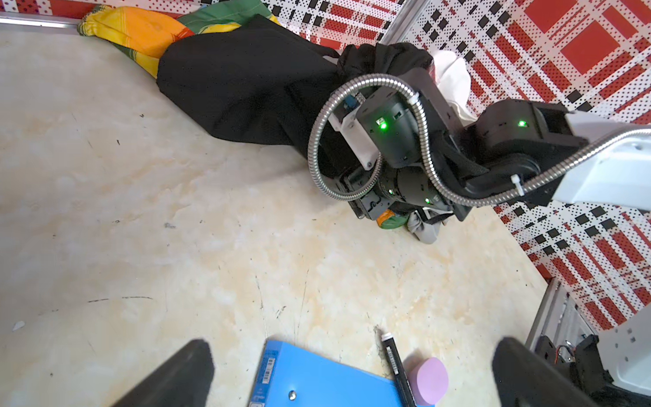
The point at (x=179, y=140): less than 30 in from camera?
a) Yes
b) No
a

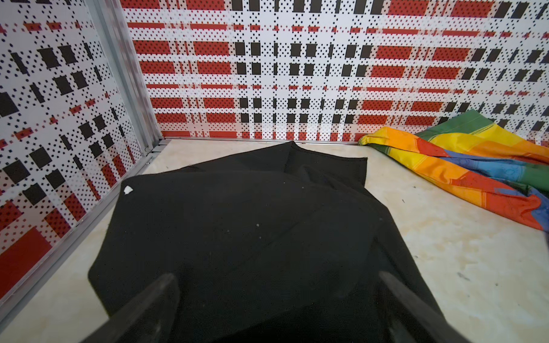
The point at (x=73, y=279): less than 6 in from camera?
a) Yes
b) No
b

